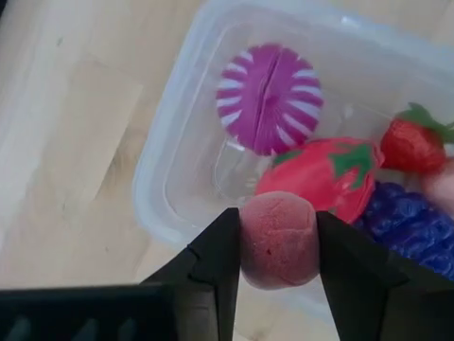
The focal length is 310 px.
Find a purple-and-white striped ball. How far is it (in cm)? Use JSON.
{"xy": [270, 102], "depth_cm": 14.1}
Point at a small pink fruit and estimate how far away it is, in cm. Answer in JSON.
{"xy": [453, 186], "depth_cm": 14.6}
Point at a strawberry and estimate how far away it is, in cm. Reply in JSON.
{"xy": [415, 137], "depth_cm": 14.6}
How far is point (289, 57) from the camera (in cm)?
14.4
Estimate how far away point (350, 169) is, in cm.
12.7
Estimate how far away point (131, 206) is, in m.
0.199
